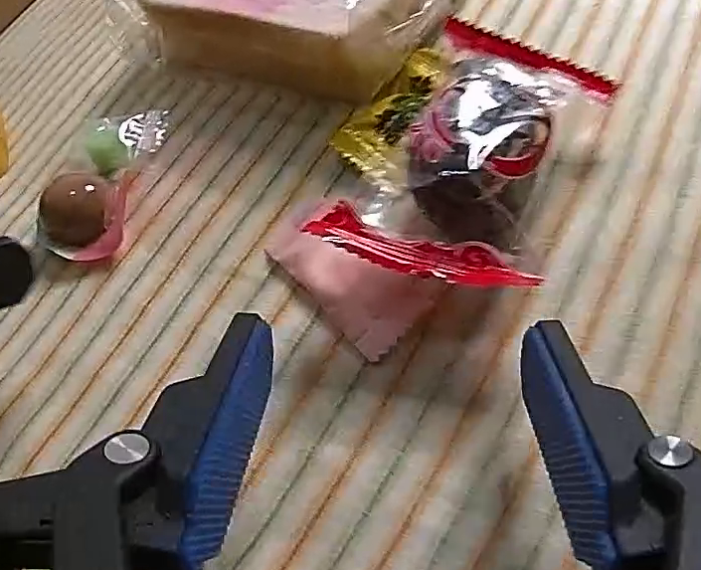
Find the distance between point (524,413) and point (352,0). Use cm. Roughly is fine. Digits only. 13
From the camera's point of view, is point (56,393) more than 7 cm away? Yes.
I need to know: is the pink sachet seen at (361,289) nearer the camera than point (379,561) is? No.
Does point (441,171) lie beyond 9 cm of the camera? Yes.
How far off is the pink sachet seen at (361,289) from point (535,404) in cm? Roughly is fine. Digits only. 6
